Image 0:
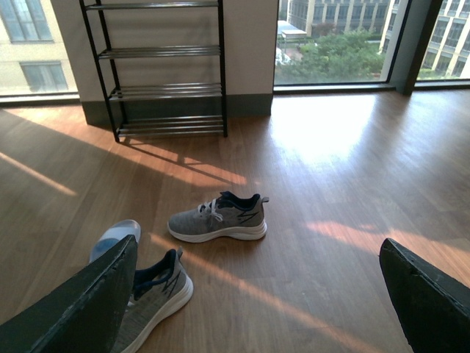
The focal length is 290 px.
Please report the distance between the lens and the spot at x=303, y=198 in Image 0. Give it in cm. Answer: About 94.0 centimetres
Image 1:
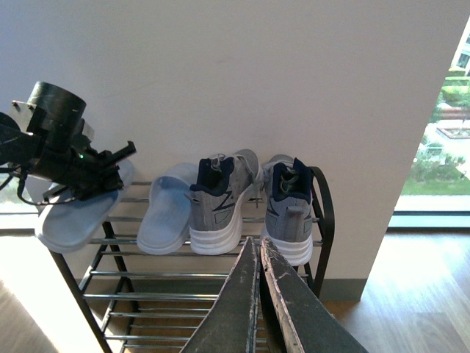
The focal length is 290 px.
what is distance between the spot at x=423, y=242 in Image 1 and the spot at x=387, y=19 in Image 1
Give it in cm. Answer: About 105.4 centimetres
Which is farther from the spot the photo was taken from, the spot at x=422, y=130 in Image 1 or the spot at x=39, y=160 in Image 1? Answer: The spot at x=422, y=130 in Image 1
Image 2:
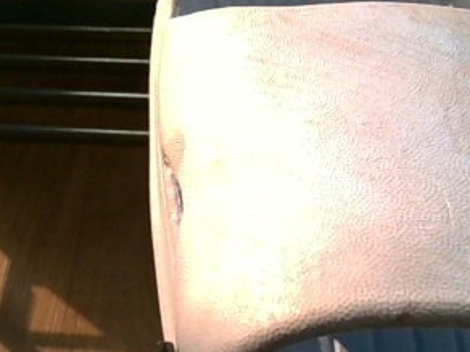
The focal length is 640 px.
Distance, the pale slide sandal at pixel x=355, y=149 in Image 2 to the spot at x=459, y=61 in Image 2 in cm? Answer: About 3.3 centimetres
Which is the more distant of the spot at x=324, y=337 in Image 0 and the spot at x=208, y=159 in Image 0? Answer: The spot at x=208, y=159 in Image 0
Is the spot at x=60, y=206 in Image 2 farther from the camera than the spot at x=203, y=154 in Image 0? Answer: No
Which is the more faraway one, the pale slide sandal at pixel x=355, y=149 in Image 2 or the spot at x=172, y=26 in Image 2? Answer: The spot at x=172, y=26 in Image 2
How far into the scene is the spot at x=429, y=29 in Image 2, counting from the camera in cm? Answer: About 12.5 centimetres
